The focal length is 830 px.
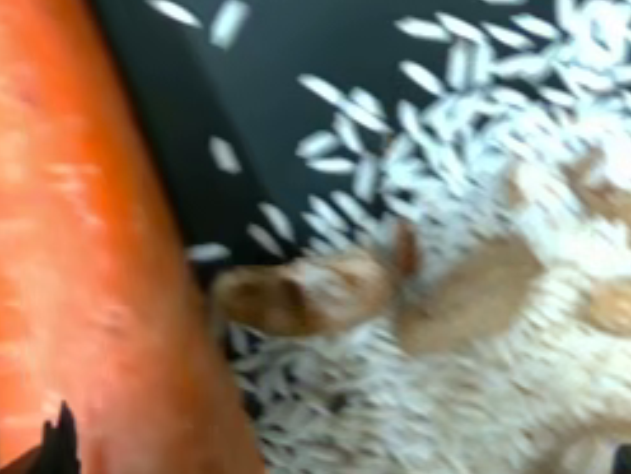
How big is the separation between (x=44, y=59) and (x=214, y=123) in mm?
29

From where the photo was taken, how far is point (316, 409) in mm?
137

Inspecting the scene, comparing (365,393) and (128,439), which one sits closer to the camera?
(128,439)

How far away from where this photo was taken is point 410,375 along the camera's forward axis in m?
0.13

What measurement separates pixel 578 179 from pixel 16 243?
7.7 centimetres

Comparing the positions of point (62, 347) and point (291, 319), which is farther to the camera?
point (291, 319)

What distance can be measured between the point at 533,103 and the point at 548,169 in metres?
0.01

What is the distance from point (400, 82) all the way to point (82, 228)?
0.05 m

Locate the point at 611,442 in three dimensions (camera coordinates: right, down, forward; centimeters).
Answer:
(4.4, 3.0, 12.1)

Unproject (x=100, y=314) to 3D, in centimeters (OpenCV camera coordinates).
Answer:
(-2.6, 0.9, 10.1)

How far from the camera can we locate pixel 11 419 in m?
0.10

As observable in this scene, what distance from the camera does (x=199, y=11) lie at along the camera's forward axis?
118mm

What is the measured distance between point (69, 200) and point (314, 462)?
2.59 inches

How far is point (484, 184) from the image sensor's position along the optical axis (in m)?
0.12

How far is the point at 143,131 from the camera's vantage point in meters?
0.12

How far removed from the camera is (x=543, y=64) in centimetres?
11.9

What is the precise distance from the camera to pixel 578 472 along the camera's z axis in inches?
4.87

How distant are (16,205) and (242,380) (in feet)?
0.17

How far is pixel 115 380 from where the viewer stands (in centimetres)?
10.1

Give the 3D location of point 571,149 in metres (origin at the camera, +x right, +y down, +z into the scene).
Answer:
(0.038, -0.013, 0.122)

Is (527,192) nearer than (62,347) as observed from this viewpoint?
No
